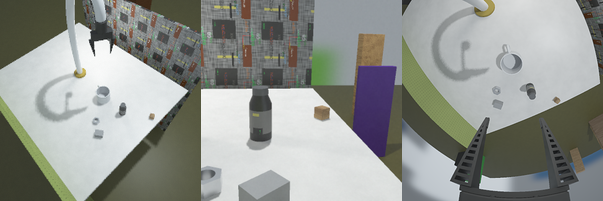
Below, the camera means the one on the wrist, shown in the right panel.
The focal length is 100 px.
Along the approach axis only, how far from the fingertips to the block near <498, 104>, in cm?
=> 33.7 centimeters.
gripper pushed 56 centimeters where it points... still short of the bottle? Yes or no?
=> No.
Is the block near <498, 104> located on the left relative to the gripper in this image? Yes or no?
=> Yes.
